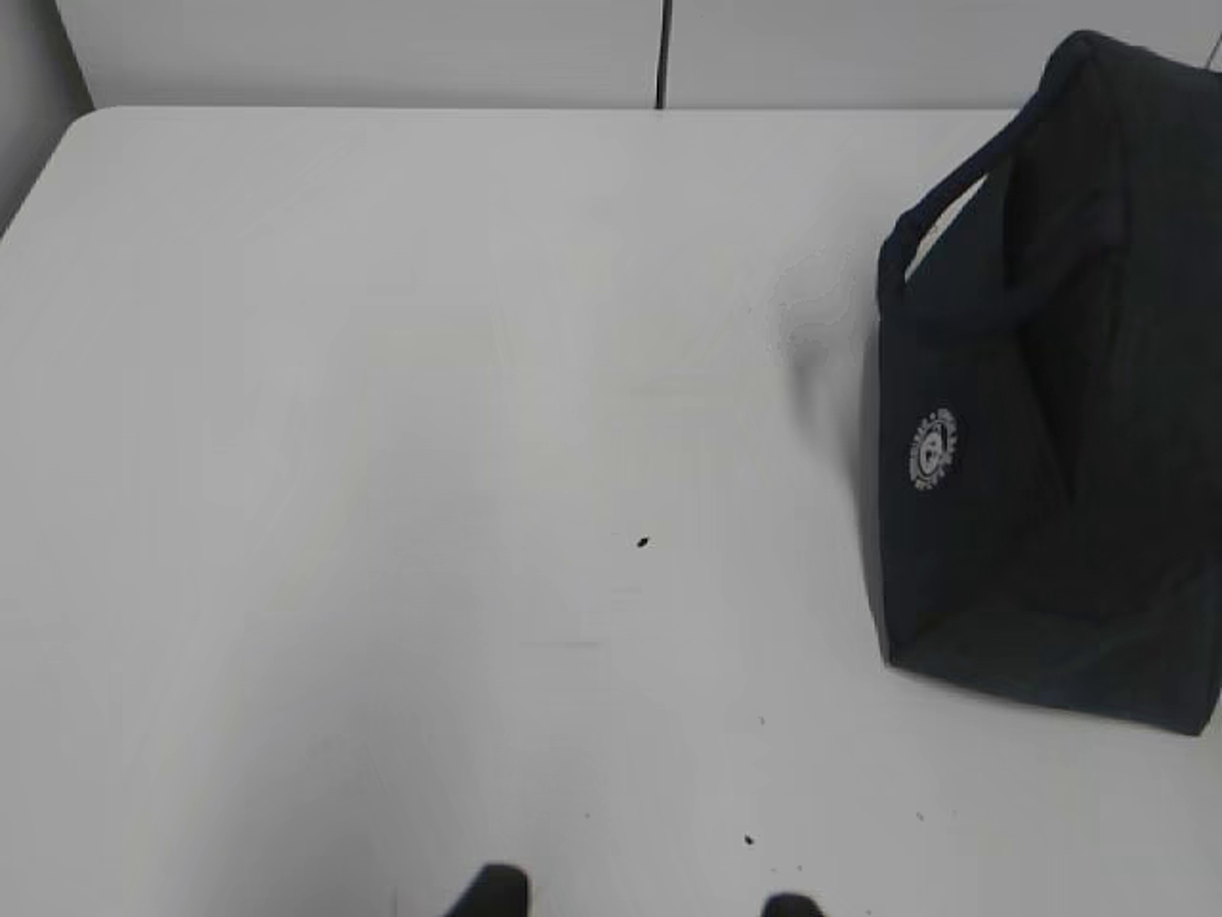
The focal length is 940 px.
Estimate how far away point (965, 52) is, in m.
0.653
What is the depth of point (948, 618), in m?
0.338
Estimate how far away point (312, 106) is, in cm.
66.2
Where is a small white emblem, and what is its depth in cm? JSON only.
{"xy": [930, 457], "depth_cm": 37.2}
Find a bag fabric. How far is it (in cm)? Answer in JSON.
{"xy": [1051, 342], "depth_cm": 31.3}
